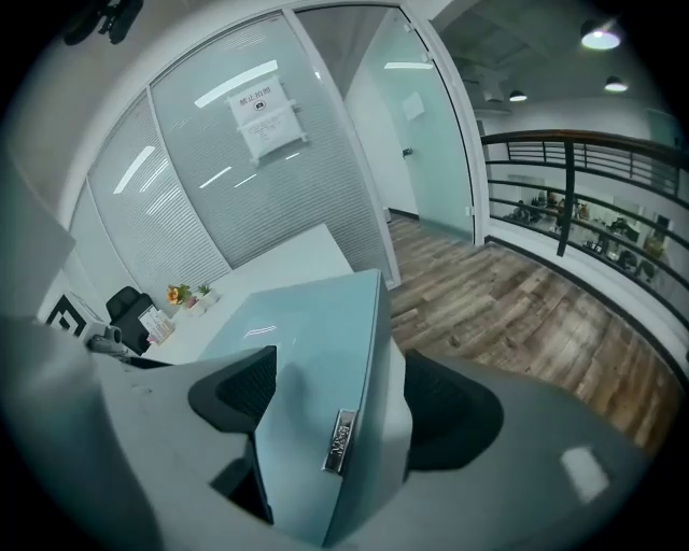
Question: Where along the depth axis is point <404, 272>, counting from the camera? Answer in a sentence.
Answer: The camera sees point <404, 272> at a depth of 55.9 inches.

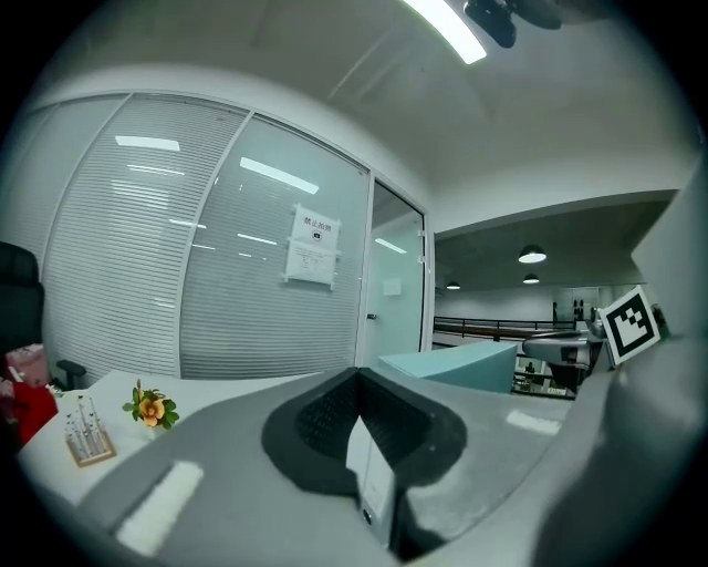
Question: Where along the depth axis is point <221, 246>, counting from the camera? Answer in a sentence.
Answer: The camera sees point <221, 246> at a depth of 27.9 inches.

